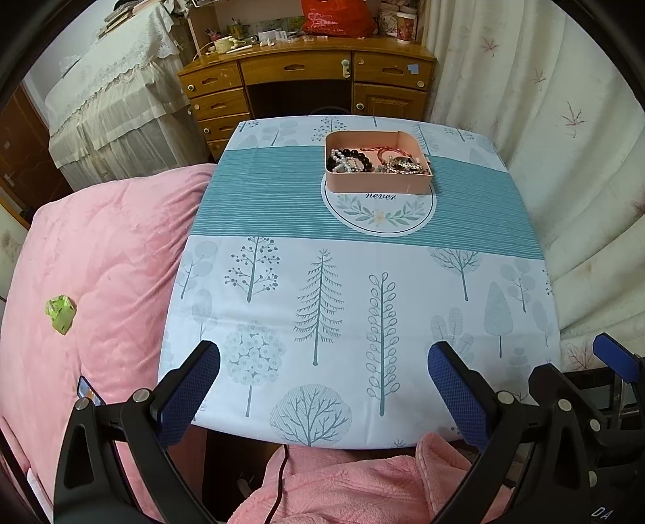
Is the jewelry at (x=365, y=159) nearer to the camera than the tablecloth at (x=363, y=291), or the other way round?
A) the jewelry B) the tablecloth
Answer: B) the tablecloth
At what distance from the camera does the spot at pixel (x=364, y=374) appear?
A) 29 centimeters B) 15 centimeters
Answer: A) 29 centimeters
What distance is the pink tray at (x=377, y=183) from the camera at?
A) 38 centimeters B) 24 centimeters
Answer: A) 38 centimeters
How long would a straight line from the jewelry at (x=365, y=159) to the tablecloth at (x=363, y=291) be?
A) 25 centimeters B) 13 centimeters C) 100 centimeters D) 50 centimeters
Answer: A) 25 centimeters
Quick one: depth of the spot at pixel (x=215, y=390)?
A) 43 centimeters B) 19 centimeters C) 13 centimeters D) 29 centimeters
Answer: D) 29 centimeters
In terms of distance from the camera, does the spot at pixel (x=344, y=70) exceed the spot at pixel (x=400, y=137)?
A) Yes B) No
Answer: A) Yes
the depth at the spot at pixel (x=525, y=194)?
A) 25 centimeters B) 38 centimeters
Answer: B) 38 centimeters
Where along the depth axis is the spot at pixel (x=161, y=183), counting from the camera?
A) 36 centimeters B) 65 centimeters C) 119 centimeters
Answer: B) 65 centimeters
